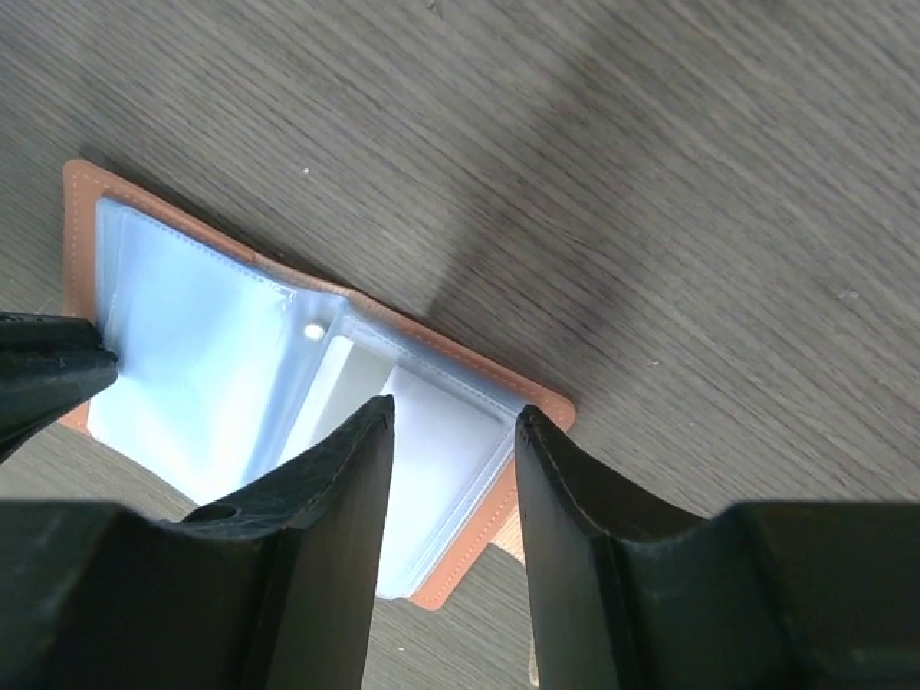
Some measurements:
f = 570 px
1. Is the tan leather cover at column 88, row 183 less than 5.9 cm from the gripper's fingertips? Write 1 for yes and 0 for no.
0
